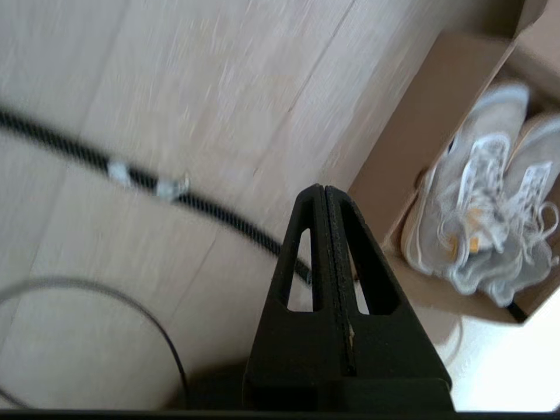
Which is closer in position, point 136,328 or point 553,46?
point 553,46

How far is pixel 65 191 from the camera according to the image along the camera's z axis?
0.472 meters

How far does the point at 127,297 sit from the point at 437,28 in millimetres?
556

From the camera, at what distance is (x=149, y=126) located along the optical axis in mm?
451

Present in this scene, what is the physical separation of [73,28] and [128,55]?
5.5 centimetres

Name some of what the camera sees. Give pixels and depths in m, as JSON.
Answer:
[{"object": "box", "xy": [413, 135], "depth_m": 0.441}]

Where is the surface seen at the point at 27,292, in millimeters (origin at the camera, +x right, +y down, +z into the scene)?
(-353, 116, 537)

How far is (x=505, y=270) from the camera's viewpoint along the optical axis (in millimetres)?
492

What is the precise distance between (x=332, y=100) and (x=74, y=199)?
0.343 m

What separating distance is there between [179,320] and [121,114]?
335 mm

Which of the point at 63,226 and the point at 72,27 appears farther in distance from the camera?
the point at 63,226

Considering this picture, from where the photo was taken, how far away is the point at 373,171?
499 mm

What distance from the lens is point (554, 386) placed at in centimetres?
98.0

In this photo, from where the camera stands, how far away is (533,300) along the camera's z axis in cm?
56.0

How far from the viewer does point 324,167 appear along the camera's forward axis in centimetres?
52.1

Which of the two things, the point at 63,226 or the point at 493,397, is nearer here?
the point at 63,226

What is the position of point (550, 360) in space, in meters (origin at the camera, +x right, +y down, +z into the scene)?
(0.668, 0.371, 0.913)

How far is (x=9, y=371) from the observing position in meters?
0.606
